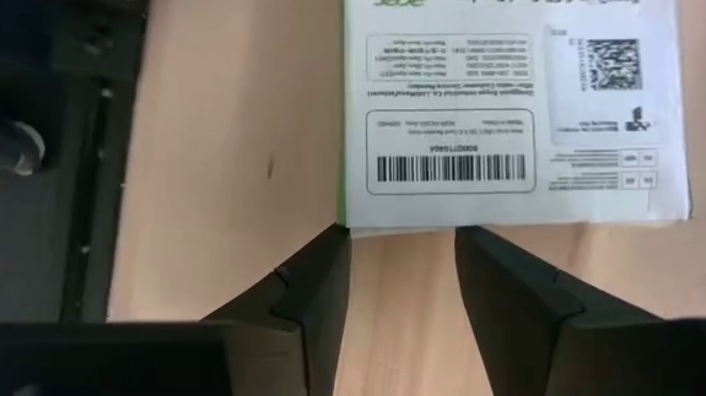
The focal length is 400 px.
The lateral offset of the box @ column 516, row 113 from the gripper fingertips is three centimetres to the right.
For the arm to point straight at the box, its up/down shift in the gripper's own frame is three centimetres up.
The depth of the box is ten centimetres.
